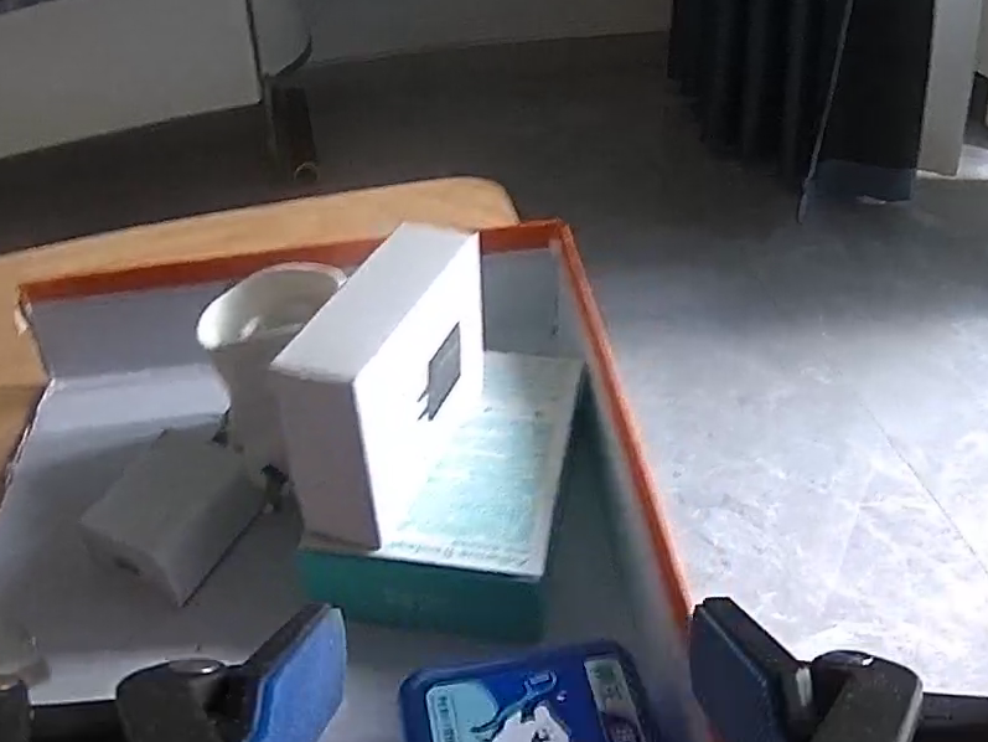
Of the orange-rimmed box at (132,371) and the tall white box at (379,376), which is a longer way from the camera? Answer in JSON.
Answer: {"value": "orange-rimmed box"}
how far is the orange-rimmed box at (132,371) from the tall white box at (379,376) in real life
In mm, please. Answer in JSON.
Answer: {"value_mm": 189}
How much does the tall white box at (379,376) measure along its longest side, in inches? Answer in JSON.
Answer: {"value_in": 3.4}
